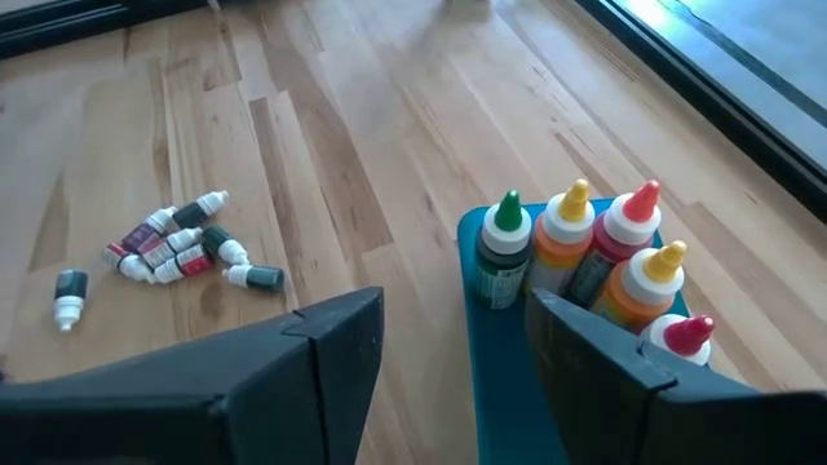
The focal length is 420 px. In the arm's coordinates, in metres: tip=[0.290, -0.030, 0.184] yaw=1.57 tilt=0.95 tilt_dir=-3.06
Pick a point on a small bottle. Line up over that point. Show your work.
Small bottle: at (504, 247)
Going straight down, the gripper lands at: (473, 431)
Offset right in the picture ≈ 0.025 m
Offset up in the picture ≈ 0.083 m
Picture right, in the arm's axes = (cos(yaw), sin(yaw)) = (cos(1.57), sin(1.57)) = (0.001, 1.000)
Picture up, in the arm's axes = (-sin(yaw), cos(yaw)) = (-1.000, 0.001)
Move = offset right * picture right + offset up * picture up = 0.025 * (0.001, 1.000) + 0.083 * (-1.000, 0.001) = (-0.083, 0.025) m
New position = tip + move = (0.290, -0.030) + (-0.083, 0.025) = (0.207, -0.005) m
Distance to move = sqrt((-0.083)^2 + 0.025^2) = 0.087 m
Lined up to begin with (within 0.02 m)? 0.087 >= 0.02, so no
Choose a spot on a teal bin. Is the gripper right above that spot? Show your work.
Teal bin: at (518, 438)
Going straight down, the gripper lands at: (473, 431)
Offset right in the picture ≈ 0.029 m
Offset up in the picture ≈ -0.005 m
Picture right, in the arm's axes = (cos(yaw), sin(yaw)) = (cos(1.57), sin(1.57)) = (0.001, 1.000)
Picture up, in the arm's axes = (-sin(yaw), cos(yaw)) = (-1.000, 0.001)
Move = offset right * picture right + offset up * picture up = 0.029 * (0.001, 1.000) + (-0.005) * (-1.000, 0.001) = (0.005, 0.029) m
New position = tip + move = (0.290, -0.030) + (0.005, 0.029) = (0.295, -0.001) m
Distance to move = sqrt(0.005^2 + 0.029^2) = 0.029 m
Lined up (within 0.02 m)? 0.029 >= 0.02, so no
